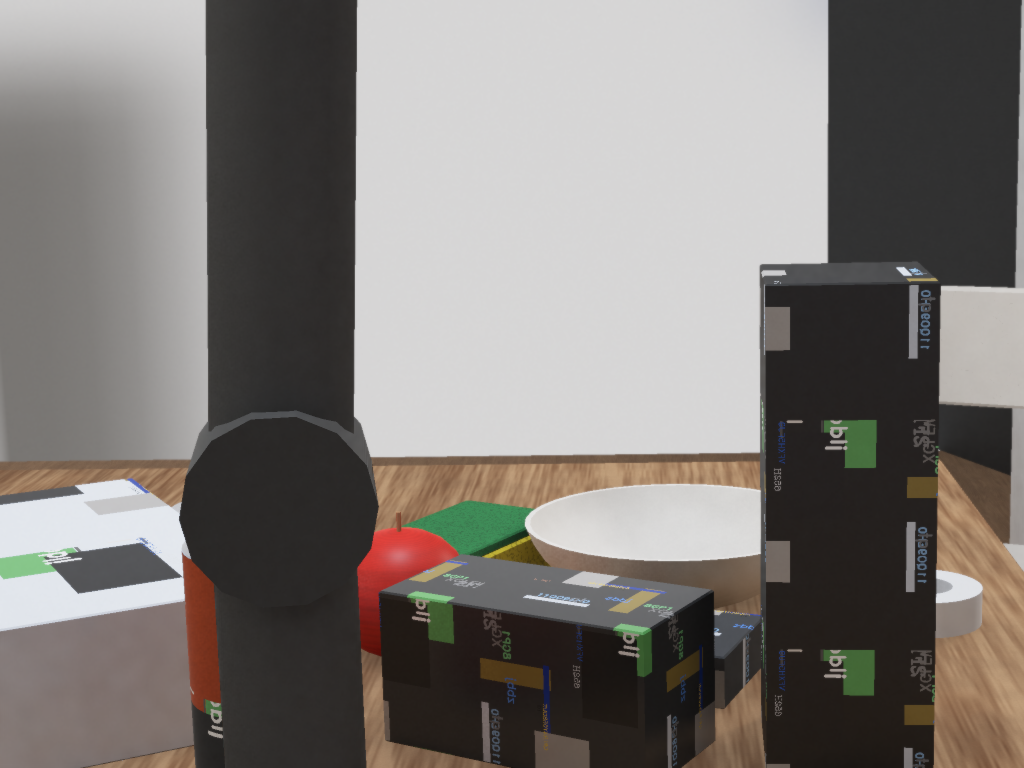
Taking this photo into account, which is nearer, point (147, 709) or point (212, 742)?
point (212, 742)

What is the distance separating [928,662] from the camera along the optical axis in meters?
0.722

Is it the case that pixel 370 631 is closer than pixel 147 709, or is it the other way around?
pixel 147 709

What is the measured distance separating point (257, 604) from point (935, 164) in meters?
4.948

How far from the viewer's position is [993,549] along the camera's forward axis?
1070mm

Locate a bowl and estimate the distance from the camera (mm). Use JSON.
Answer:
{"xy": [658, 535], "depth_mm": 1062}

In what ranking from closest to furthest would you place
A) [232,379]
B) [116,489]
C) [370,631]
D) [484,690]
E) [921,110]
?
[232,379]
[484,690]
[370,631]
[116,489]
[921,110]

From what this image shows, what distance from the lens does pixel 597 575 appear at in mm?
793

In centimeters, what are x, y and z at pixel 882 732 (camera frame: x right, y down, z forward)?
(15.4, 14.5, 72.9)

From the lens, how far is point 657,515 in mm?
1070

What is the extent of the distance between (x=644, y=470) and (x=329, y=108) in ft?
2.582

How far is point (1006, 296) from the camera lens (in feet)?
8.455

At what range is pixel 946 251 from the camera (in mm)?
5242

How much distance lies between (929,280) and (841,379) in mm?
52

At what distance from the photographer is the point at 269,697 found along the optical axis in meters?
0.575

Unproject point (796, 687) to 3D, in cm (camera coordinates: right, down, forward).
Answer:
(11.9, 12.6, 73.0)

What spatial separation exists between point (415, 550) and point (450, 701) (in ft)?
0.419

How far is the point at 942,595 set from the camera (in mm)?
919
